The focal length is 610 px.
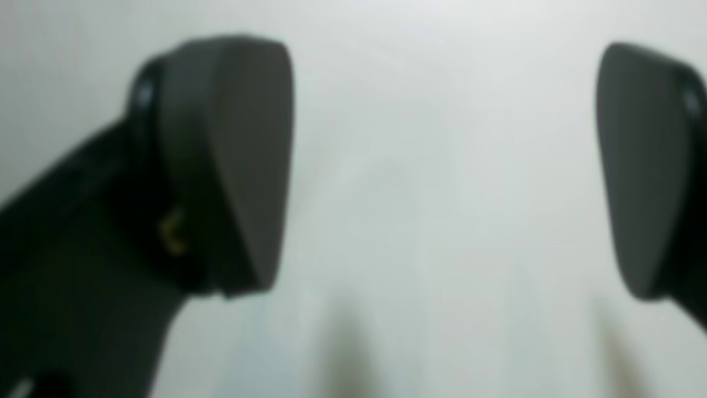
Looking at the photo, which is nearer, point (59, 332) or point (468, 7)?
point (59, 332)

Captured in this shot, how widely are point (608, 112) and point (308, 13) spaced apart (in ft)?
0.383

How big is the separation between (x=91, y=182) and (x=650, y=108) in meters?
0.073

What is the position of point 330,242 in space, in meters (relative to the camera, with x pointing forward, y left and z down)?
(0.183, 0.006, 0.012)

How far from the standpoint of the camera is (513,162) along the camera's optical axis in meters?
0.175

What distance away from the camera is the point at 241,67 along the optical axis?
3.42 inches

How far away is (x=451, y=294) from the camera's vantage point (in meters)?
0.176

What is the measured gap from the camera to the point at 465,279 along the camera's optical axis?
175 millimetres

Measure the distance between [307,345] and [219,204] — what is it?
0.356 ft

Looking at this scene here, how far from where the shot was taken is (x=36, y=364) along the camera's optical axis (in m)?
0.070

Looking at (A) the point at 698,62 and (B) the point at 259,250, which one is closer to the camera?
(B) the point at 259,250

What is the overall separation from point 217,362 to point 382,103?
8.8cm

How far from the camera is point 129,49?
0.198 metres

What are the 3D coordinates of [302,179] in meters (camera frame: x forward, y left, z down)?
(0.186, 0.014, -0.006)

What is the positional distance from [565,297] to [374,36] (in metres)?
0.096

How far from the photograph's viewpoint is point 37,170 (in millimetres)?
200

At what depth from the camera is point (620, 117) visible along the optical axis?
0.300ft

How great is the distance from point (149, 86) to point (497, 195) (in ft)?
0.389

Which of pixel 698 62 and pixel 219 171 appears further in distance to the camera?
pixel 698 62

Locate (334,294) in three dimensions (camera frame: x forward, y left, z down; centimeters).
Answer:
(18.2, 0.5, 2.7)

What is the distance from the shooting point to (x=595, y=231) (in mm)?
170
